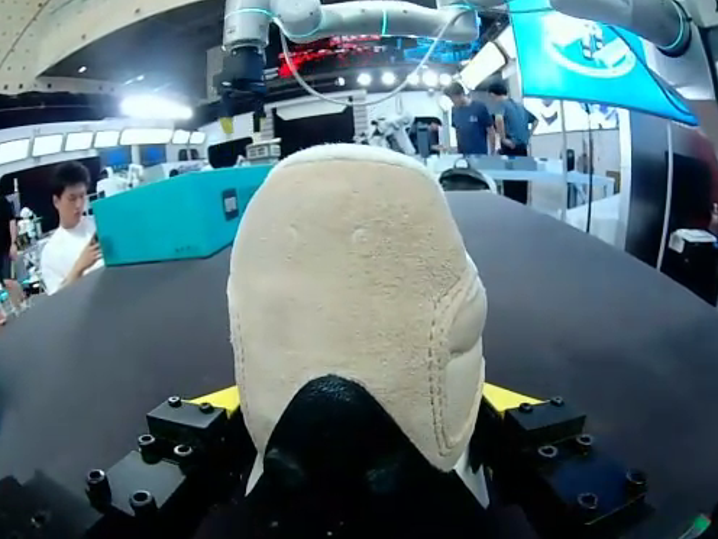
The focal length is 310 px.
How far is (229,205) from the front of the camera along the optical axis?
0.52 metres

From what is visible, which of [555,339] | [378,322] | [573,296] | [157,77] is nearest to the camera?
[378,322]

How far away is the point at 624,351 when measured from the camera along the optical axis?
0.15 meters

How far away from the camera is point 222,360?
19.6 centimetres

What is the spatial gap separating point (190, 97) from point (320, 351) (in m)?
7.33

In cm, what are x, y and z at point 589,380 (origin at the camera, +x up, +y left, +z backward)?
(-6.7, -13.7, -13.6)

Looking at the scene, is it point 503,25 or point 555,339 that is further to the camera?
point 503,25

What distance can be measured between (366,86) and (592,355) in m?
6.86

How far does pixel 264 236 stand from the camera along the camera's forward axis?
0.233 ft

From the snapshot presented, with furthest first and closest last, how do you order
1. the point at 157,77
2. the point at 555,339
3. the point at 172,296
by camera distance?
the point at 157,77, the point at 172,296, the point at 555,339

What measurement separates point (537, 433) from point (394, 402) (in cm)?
4.0

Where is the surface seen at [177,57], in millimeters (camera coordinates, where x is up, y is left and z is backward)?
(4328, 3768, -4319)

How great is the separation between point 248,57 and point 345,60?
639.5 cm

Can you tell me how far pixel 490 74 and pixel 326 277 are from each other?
615.4 centimetres

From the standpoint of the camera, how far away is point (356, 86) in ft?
18.95

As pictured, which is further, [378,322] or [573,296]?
[573,296]

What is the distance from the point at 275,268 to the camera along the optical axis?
70 mm

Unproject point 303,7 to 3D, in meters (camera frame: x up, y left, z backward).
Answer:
(0.539, 0.120, -0.454)

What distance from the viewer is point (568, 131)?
2940 mm

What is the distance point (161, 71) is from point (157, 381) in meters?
7.26

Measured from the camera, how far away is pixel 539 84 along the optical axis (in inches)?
40.37

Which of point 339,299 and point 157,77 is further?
point 157,77

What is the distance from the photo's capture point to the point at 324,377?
6.4 cm
